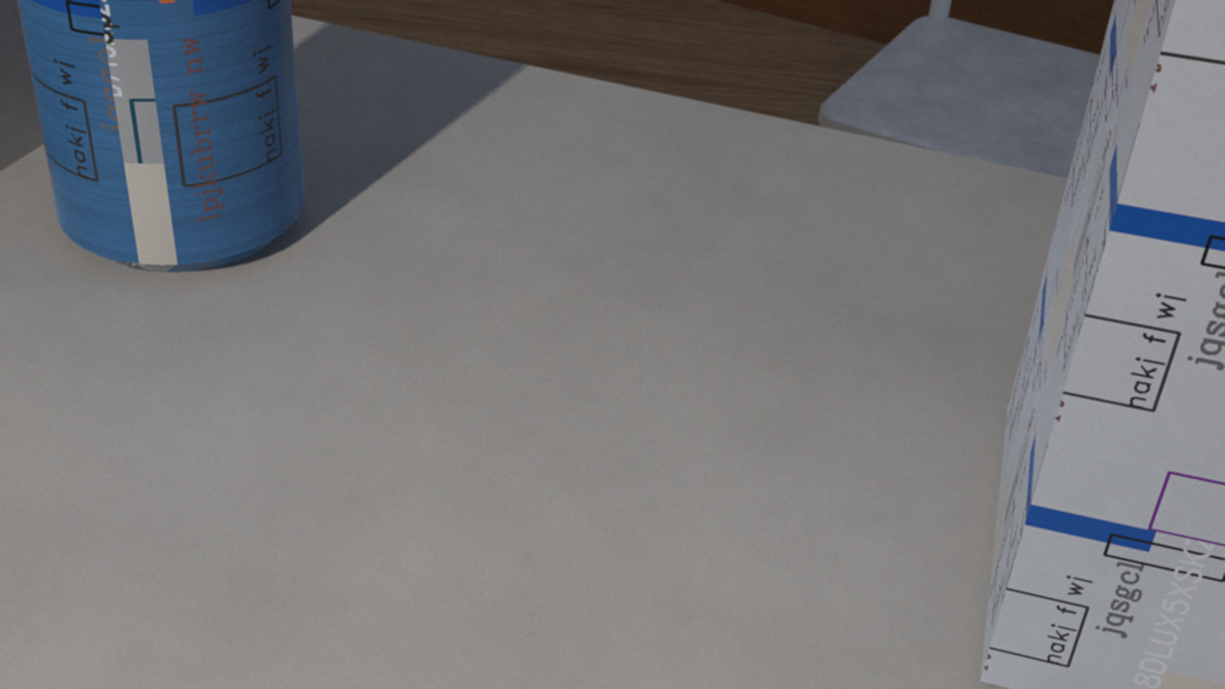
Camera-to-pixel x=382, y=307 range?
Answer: It's about 374 mm away.
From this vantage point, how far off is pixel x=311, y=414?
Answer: Looks like 336 mm.
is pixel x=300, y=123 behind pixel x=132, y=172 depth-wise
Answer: Yes
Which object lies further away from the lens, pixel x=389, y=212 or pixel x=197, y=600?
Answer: Pixel x=389, y=212 is the more distant one.
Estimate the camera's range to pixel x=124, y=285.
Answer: It's 376 mm away.
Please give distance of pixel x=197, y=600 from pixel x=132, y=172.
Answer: 123 mm
